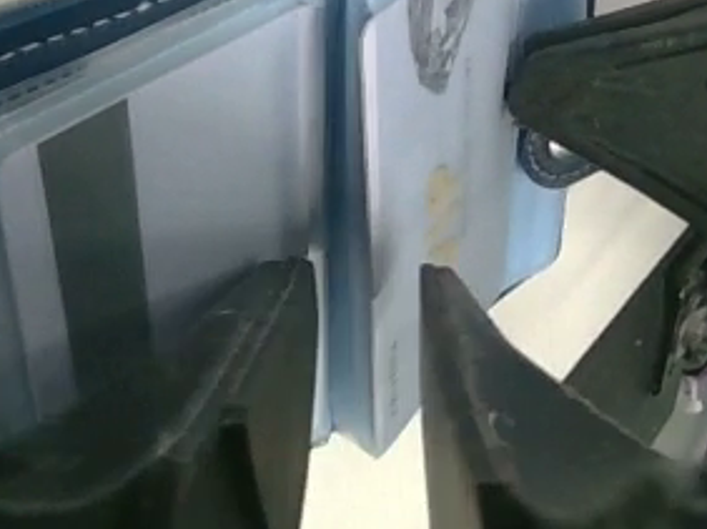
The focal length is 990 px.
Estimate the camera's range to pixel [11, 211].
4.1 in.
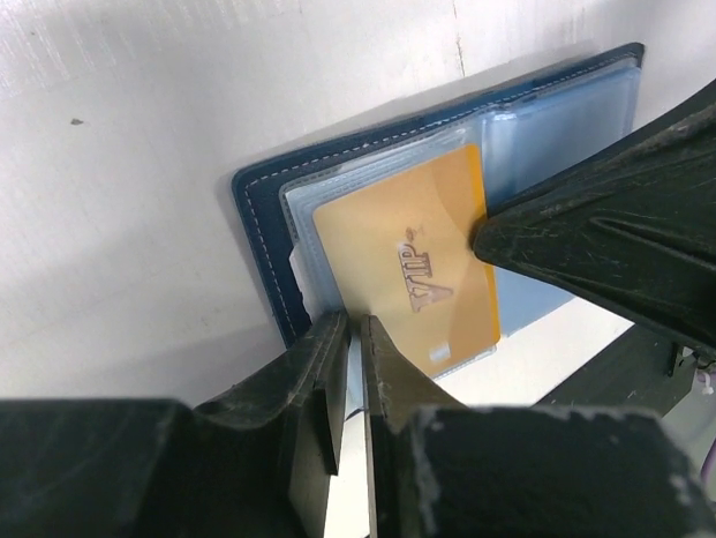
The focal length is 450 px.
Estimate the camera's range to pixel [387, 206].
5.4 in.
